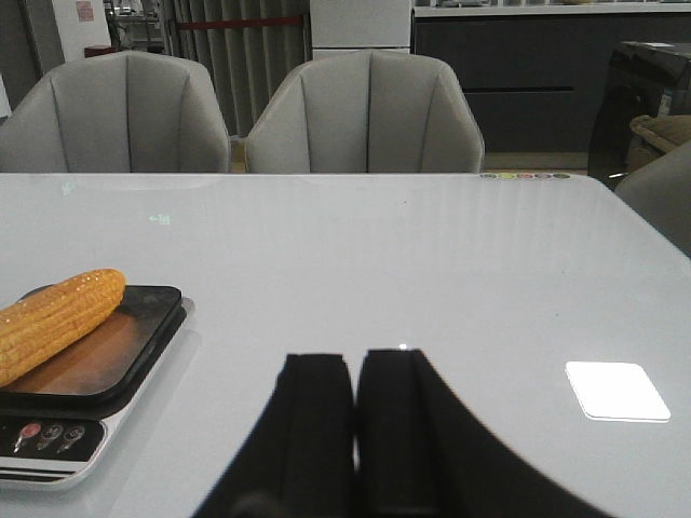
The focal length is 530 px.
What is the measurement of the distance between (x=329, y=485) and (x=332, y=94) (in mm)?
1139

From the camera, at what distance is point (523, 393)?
0.391 m

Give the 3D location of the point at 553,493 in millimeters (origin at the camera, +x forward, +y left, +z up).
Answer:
(71, -28, -33)

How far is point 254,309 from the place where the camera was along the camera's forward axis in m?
0.503

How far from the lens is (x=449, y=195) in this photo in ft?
2.531

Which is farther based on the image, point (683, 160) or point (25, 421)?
point (683, 160)

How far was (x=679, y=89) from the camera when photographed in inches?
61.97

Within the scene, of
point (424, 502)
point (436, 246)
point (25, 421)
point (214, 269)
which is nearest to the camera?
point (424, 502)

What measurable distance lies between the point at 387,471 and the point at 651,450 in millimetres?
339

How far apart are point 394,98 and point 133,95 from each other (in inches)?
22.78

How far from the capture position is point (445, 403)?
8.6 centimetres

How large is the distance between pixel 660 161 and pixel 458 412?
800 millimetres

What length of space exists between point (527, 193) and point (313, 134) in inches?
20.95

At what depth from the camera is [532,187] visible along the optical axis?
795 mm

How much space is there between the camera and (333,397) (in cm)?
9.3

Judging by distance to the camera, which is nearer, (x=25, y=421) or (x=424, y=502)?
(x=424, y=502)

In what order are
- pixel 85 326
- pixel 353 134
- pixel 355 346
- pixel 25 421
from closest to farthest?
pixel 25 421 < pixel 85 326 < pixel 355 346 < pixel 353 134

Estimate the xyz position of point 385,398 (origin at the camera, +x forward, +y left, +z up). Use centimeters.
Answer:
(9.2, -0.8, -2.6)

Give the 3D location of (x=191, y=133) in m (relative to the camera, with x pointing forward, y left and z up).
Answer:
(1.121, 0.317, 0.238)

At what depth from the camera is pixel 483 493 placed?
0.068 metres

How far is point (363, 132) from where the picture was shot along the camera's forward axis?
116.9 cm

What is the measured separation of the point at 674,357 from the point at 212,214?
55.5 centimetres

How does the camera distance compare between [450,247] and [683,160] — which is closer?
[450,247]
